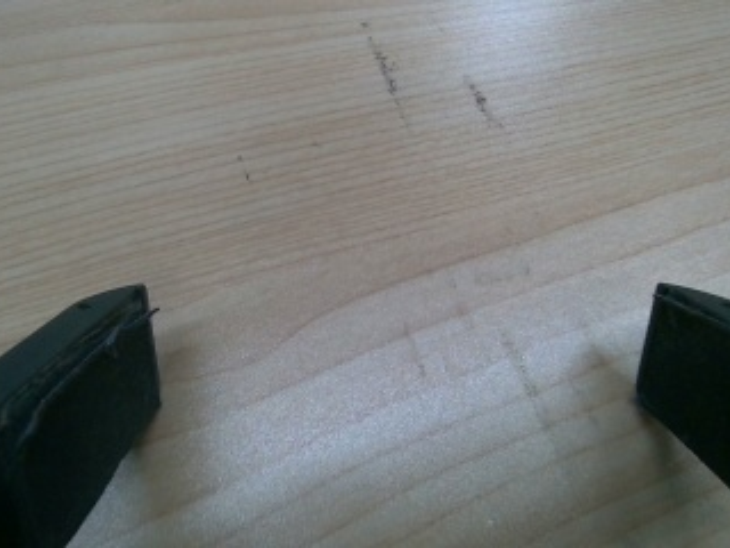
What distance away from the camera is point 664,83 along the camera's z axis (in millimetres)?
139

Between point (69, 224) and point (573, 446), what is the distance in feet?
0.391

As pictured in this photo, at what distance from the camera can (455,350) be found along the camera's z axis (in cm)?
10.3

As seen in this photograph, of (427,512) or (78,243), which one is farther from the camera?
(78,243)

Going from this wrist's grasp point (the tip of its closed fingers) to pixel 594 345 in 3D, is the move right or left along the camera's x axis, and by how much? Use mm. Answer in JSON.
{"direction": "right", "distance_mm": 42}

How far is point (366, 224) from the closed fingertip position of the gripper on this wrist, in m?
0.020

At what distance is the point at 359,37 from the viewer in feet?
0.474

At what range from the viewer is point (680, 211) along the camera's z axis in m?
0.120

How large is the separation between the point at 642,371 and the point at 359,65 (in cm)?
10.4

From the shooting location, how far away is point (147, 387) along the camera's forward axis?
3.13 inches

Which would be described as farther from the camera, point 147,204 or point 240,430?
point 147,204

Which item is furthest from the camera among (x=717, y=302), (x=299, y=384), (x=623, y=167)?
(x=623, y=167)

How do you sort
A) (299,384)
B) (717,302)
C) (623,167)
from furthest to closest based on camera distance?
(623,167) → (299,384) → (717,302)

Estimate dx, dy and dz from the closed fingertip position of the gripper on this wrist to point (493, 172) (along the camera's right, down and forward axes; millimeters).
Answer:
(27, -33, 10)

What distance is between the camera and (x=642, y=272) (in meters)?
0.112

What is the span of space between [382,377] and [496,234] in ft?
0.142

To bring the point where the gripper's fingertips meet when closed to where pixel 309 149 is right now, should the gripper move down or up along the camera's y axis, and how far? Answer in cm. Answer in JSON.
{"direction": "up", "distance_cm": 3.9}

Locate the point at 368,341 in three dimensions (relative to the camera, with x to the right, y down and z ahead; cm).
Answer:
(0.1, 1.4, 10.3)

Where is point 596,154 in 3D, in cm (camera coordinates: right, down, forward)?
(5.8, -3.0, 12.7)

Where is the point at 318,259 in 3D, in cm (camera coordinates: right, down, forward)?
(-1.1, -0.3, 11.1)

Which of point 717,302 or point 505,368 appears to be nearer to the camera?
point 717,302

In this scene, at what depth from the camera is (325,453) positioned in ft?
0.305

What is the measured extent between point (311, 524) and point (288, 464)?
0.011 meters

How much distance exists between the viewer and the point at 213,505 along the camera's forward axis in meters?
0.088

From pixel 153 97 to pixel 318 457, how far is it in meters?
0.104

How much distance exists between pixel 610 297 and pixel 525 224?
2.4 centimetres

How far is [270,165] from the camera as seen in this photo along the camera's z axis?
0.123 meters
